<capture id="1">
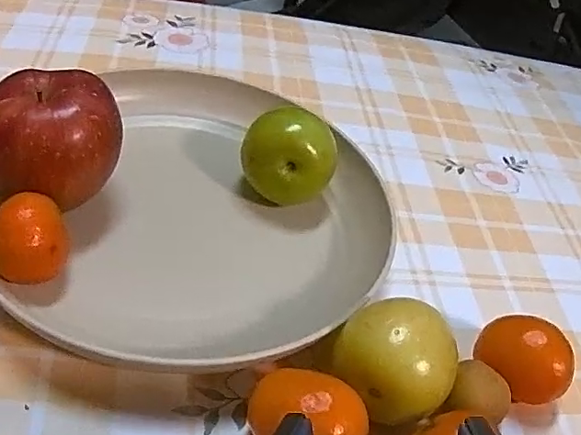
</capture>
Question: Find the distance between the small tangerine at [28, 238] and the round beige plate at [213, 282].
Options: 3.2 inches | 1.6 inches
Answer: 3.2 inches

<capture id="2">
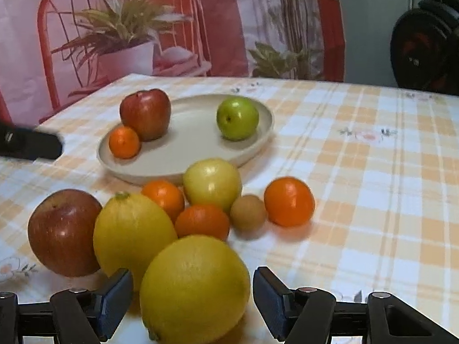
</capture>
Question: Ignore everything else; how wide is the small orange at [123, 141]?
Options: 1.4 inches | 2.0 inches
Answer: 1.4 inches

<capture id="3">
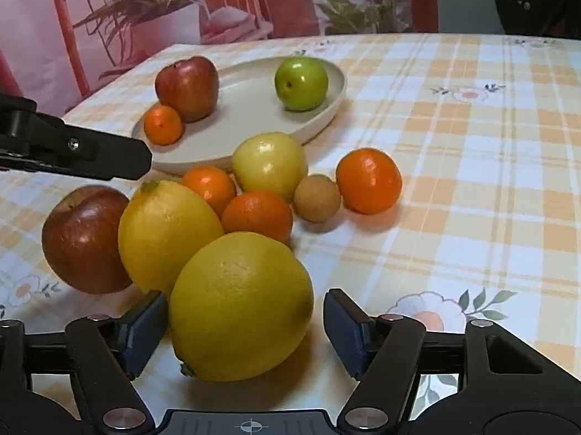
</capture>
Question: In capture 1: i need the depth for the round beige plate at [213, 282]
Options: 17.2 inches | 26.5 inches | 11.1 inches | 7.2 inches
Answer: 11.1 inches

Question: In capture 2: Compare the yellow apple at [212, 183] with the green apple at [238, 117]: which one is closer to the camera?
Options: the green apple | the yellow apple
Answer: the yellow apple

